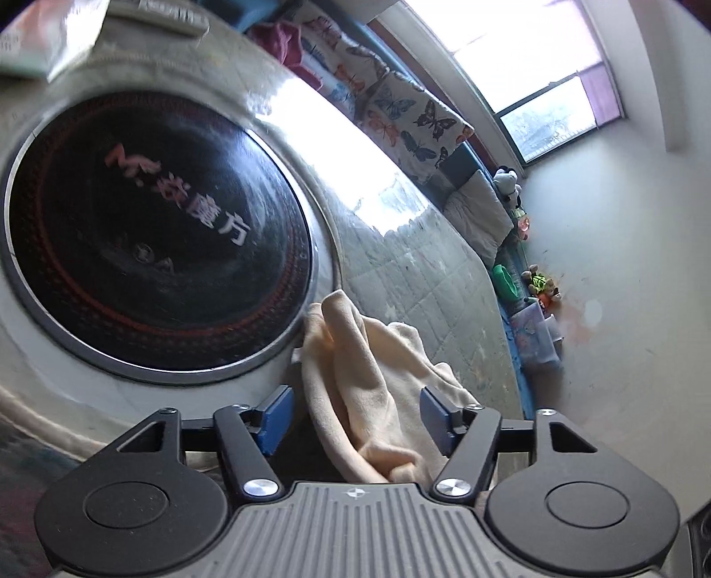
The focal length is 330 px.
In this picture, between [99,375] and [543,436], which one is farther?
[99,375]

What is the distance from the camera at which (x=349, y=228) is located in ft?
1.060

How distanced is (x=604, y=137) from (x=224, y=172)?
367.5 cm

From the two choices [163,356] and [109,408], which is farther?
[163,356]

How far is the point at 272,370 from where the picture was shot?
19.2cm

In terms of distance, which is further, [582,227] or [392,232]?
[582,227]

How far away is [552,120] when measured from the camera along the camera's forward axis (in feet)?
7.815

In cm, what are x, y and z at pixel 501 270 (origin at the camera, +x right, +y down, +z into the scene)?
(97.0, -29.1, 208.4)

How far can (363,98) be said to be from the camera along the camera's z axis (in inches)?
57.90

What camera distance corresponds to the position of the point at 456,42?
189.2 centimetres

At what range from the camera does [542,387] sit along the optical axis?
2.005m

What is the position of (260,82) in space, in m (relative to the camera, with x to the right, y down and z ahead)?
(-0.116, -0.274, 0.311)

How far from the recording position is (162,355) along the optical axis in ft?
0.469

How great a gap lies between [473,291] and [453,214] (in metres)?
1.623

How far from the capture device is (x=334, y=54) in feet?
4.094

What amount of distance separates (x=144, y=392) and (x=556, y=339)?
2.217 m

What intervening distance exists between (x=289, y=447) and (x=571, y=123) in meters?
3.653

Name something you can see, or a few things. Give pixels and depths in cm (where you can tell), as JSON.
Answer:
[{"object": "cream garment", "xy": [378, 383]}, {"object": "black round hotplate", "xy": [156, 231], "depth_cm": 16.2}, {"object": "quilted table", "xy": [445, 285], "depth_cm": 46.3}]
